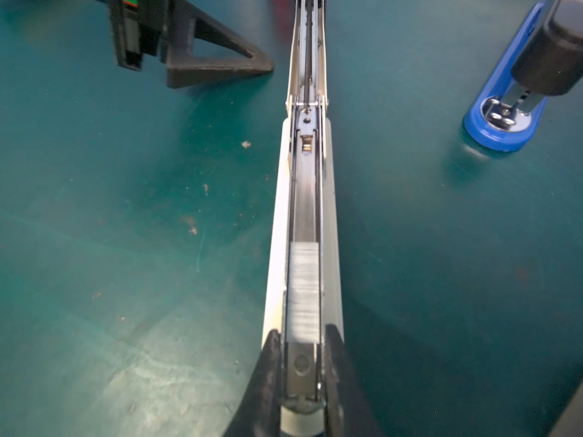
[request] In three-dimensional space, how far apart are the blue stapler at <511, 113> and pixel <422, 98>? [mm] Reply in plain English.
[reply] The direct distance between the blue stapler at <511, 113> and pixel <422, 98> works out to 52 millimeters.
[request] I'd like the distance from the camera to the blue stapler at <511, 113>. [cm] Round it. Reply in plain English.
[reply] In camera coordinates, the blue stapler at <511, 113> has a depth of 14 centimeters.
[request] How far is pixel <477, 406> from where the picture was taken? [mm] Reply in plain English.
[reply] Relative to the camera, pixel <477, 406> sits at a depth of 102 millimeters.
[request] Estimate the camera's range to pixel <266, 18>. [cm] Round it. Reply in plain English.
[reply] Pixel <266, 18> sits 22 centimeters from the camera.
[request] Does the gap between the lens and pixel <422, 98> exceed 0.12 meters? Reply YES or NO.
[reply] YES.
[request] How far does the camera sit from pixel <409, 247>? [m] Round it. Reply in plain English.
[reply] The distance from the camera to pixel <409, 247> is 0.13 meters.
